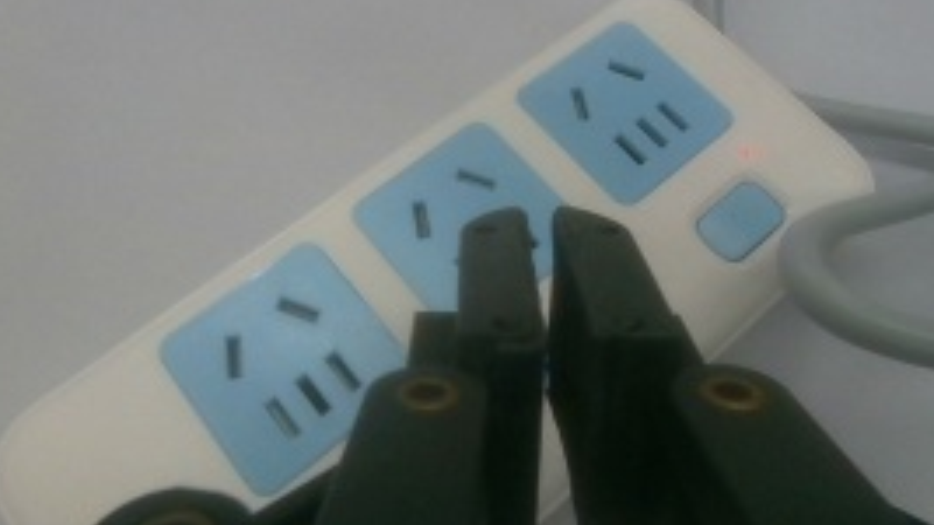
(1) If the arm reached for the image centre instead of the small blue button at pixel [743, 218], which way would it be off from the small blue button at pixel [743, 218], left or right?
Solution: left
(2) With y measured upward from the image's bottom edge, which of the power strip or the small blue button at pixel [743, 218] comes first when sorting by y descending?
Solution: the power strip
